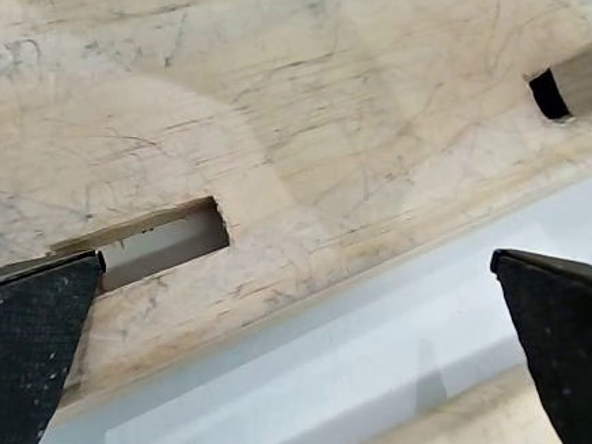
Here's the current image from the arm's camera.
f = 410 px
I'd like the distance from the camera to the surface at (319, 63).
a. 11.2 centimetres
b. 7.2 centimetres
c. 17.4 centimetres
a. 11.2 centimetres
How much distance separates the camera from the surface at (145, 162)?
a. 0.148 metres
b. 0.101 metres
b. 0.101 metres
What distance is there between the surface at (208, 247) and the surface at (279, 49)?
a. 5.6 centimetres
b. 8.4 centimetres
a. 5.6 centimetres
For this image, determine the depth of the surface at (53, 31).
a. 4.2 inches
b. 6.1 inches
a. 4.2 inches
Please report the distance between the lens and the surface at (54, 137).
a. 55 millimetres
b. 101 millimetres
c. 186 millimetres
b. 101 millimetres
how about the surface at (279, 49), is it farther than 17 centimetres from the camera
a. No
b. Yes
a. No
